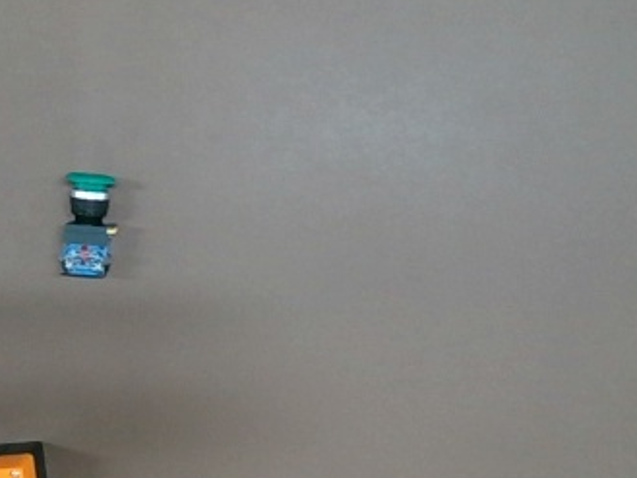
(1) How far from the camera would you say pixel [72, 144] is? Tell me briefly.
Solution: About 57.7 cm.
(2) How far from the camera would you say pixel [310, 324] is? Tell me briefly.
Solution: About 60.8 cm.
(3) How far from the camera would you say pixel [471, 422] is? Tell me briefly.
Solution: About 62.9 cm.
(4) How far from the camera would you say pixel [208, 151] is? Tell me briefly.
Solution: About 59.0 cm.
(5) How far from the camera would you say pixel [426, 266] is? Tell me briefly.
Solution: About 61.5 cm.
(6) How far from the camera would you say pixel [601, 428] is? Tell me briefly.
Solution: About 64.1 cm.
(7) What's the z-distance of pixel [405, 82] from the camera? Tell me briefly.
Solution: Its depth is about 60.3 cm.
